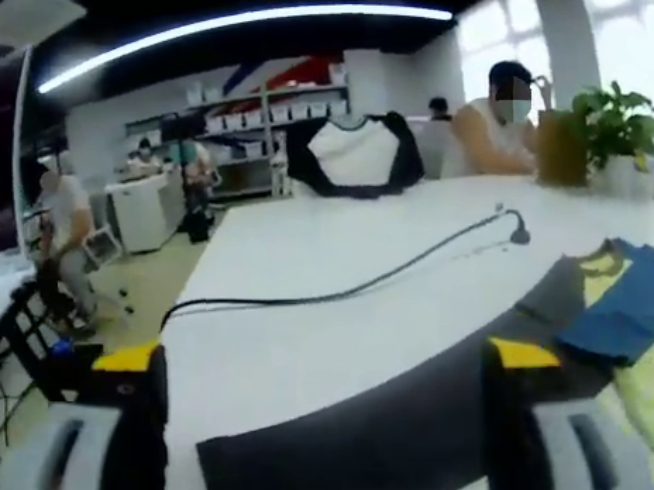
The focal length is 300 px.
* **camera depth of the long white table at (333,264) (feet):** 1.4
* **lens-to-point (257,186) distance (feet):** 15.8
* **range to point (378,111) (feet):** 15.3
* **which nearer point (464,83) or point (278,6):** point (278,6)
